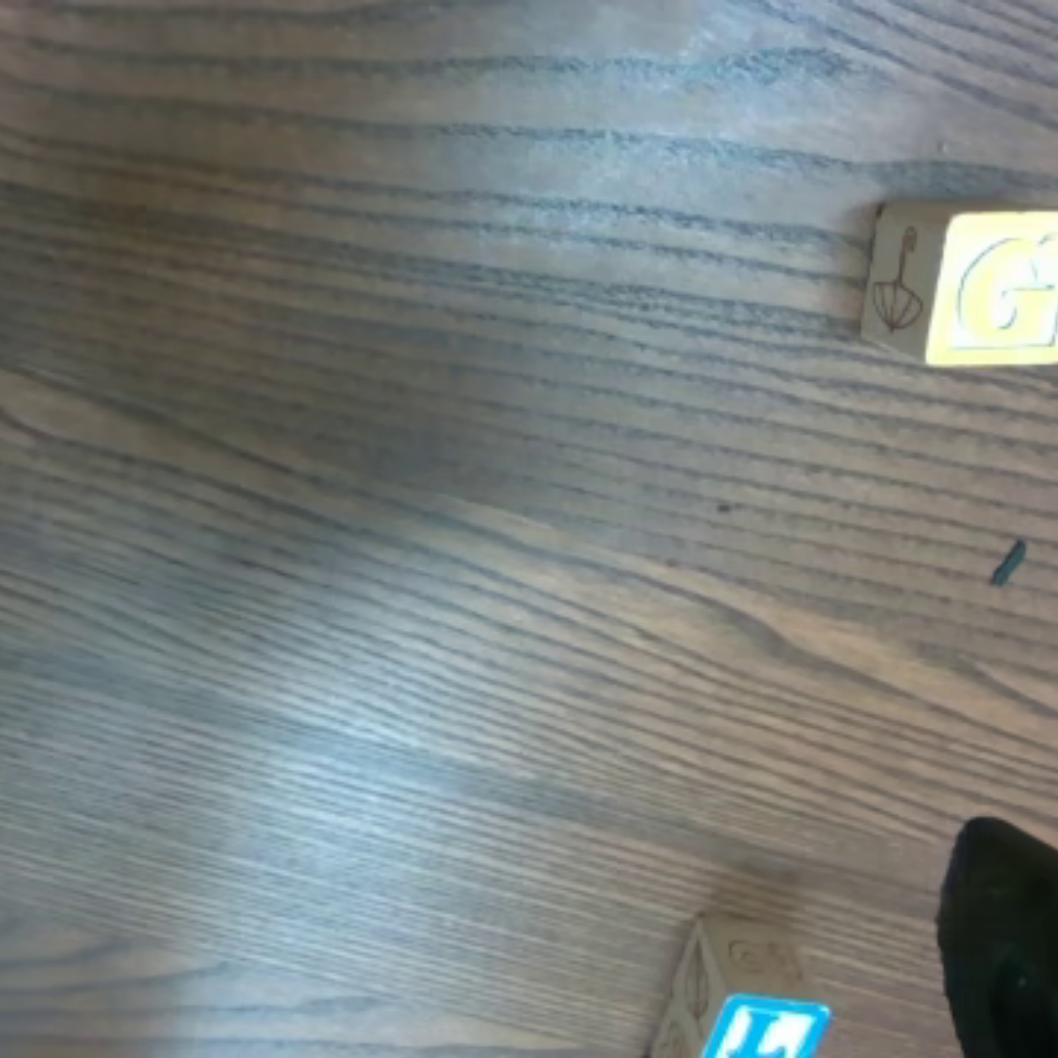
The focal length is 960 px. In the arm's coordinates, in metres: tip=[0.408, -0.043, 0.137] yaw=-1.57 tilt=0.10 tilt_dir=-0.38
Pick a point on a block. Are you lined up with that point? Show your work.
Block: pixel (974, 280)
Where the gripper would land: (408, 456)
Offset right in the image ≈ 0.111 m
Offset up in the image ≈ 0.046 m
Image right, in the arm's axes = (cos(yaw), sin(yaw)) = (cos(-1.57), sin(-1.57)) = (0.001, -1.000)
Image up, in the arm's axes = (-sin(yaw), cos(yaw)) = (1.000, 0.001)
Move = offset right × image right + offset up × image up = 0.111 × (0.001, -1.000) + 0.046 × (1.000, 0.001) = (0.046, -0.111) m
Goal = tip + move = (0.408, -0.043) + (0.046, -0.111) = (0.454, -0.154) m
Distance to move = √(0.046² + (-0.111)²) = 0.120 m
Lined up (within 0.02 m)? 0.120 ≥ 0.02, so no
